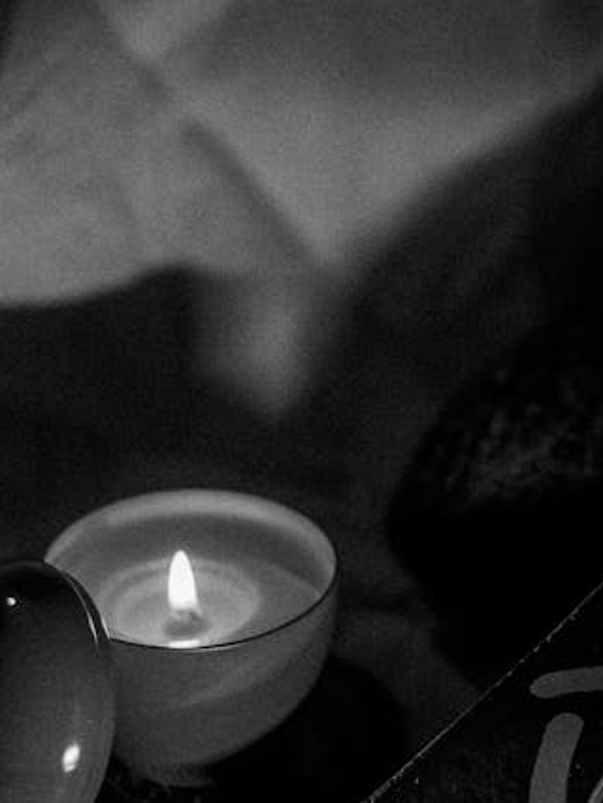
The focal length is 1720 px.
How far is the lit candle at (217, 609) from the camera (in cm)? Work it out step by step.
Endpoints: (99, 595), (317, 601)
Real size ≈ 8.0 cm
Apparent size = √((317 − 99)² + (601 − 595)²) = 218 px
Distance from the camera = focal length × real size ÷ apparent size = 1720 × 8.0 ÷ 218 = 63.1 cm
